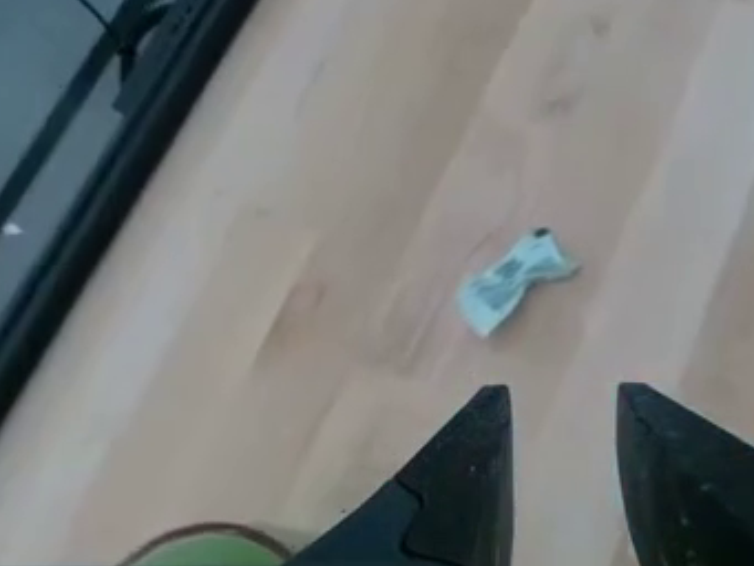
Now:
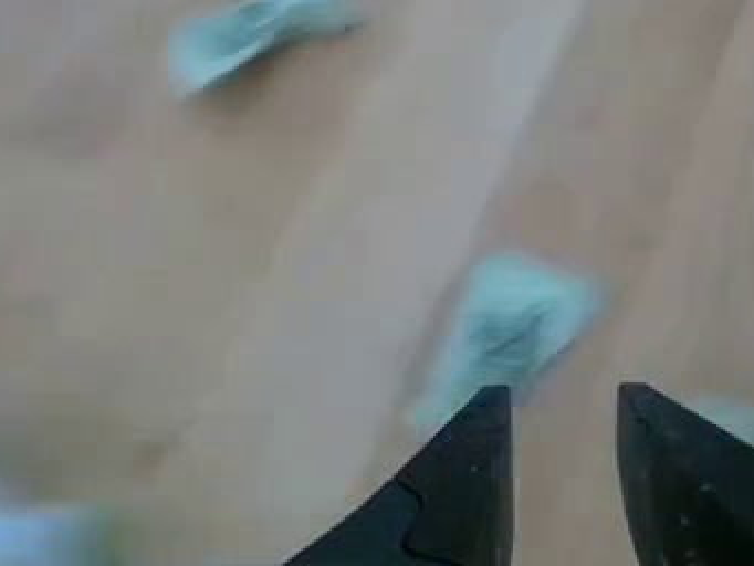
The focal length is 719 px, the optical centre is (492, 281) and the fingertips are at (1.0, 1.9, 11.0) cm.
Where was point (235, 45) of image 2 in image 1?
[500, 299]
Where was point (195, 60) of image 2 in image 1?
[476, 310]
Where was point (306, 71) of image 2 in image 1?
[548, 310]
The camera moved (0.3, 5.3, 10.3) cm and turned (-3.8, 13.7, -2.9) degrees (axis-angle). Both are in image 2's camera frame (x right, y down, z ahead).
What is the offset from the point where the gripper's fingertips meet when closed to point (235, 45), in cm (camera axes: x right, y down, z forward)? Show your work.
Match in image 1: (500, 299)
Lens distortion: small
Corrected for the turn = (500, 299) rotated by (3.8, -13.7, 2.9) degrees = (325, 247)
Disparity in y = 247 - 45 = 202 px
Pixels from centre = 247 - 281 = -34 px
Depth = (focal length × move down - pixels from centre × move ahead) / disparity = (719 × 5.3 - (-34) × 10.3) / 202 = (3810.7 - (-350.2)) / 202 = 4160.9 / 202 = 20.6 cm
Right of the camera = (x - centre x) × depth / focal length = (235 - 492) × 20.6 / 719 = -7.4 cm
Down from the camera = (y - centre y) × depth / focal length = (45 - 281) × 20.6 / 719 = -6.8 cm
From the fingertips = (right, down, depth) - fingertips = (-7.4, -6.8, 20.6) - (1.0, 1.9, 11.0) = (-8.4, -8.7, 9.6) cm
Between the fingers? no
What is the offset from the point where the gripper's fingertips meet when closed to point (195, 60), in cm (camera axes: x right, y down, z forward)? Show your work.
Match in image 1: (476, 310)
Lens distortion: small
Corrected for the turn = (476, 310) rotated by (3.8, -13.7, 2.9) degrees = (299, 257)
Disparity in y = 257 - 60 = 197 px
Pixels from centre = 257 - 281 = -24 px
Depth = (focal length × move down - pixels from centre × move ahead) / disparity = (719 × 5.3 - (-24) × 10.3) / 197 = (3810.7 - (-247.2)) / 197 = 4057.9 / 197 = 20.6 cm
Right of the camera = (x - centre x) × depth / focal length = (195 - 492) × 20.6 / 719 = -8.5 cm
Down from the camera = (y - centre y) × depth / focal length = (60 - 281) × 20.6 / 719 = -6.3 cm
From the fingertips = (right, down, depth) - fingertips = (-8.5, -6.3, 20.6) - (1.0, 1.9, 11.0) = (-9.5, -8.2, 9.6) cm
Between the fingers? no
